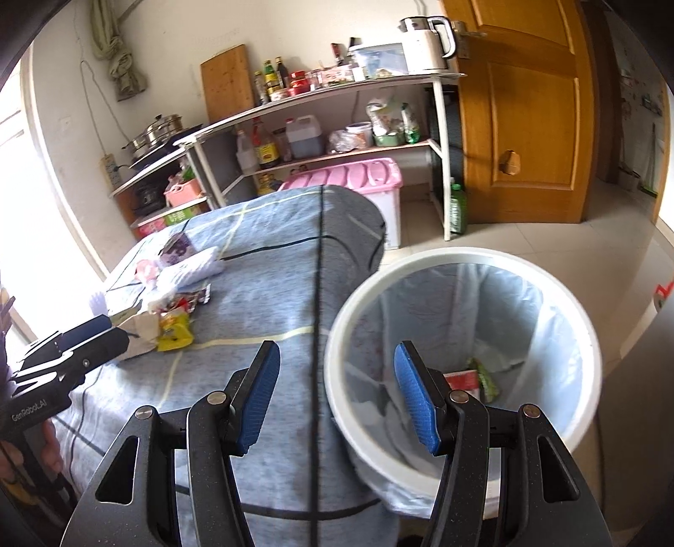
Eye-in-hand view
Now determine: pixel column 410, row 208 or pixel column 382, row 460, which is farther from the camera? Pixel column 410, row 208, it's more distant.
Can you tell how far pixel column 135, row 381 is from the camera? Looks like 220 millimetres.
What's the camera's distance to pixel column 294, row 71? The camera is 994 millimetres from pixel column 294, row 71.
